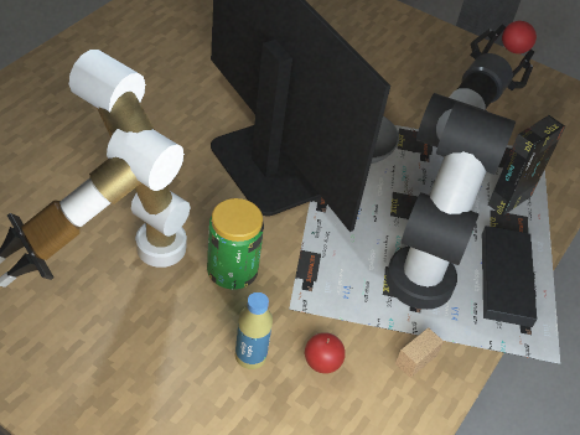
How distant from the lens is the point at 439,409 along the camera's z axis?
4.065ft

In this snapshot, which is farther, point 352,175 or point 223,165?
point 223,165

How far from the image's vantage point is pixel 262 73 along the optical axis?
1373 mm

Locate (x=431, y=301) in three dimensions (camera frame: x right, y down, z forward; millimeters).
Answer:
(231, 138, 1338)

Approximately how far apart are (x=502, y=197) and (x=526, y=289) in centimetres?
19.6

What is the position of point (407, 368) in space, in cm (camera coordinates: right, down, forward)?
(18.0, 23.3, 126.3)

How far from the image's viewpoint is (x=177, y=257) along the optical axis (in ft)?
4.434

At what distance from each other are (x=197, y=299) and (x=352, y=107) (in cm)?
40.3

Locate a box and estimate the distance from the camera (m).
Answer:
[508, 276], 1.391 m

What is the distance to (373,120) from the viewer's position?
117.3 centimetres

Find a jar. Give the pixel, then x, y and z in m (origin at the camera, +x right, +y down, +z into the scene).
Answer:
(234, 243), at (-0.086, 0.040, 1.249)

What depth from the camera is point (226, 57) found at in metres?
1.545

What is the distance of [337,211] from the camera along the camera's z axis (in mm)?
1361

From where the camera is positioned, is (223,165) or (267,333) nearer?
(267,333)

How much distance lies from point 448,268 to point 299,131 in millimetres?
341

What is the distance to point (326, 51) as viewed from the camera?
1.220 m

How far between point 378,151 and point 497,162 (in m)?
0.384

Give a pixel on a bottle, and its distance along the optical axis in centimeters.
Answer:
(254, 332), 117.0 centimeters

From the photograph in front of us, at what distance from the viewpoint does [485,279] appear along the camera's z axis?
1.394 m
